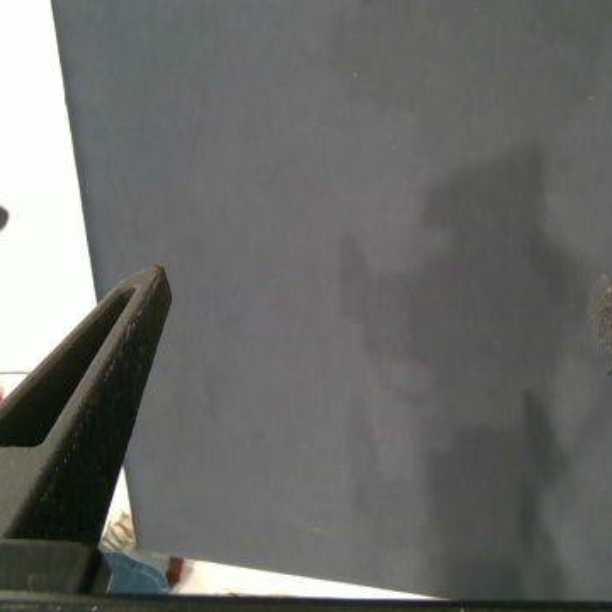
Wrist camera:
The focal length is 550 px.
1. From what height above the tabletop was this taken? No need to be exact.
Approximately 31 cm.
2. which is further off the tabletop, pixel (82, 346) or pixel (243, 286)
Pixel (82, 346).
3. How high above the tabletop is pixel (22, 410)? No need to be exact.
Approximately 25 cm.
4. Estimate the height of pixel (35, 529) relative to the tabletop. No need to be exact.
Approximately 26 cm.
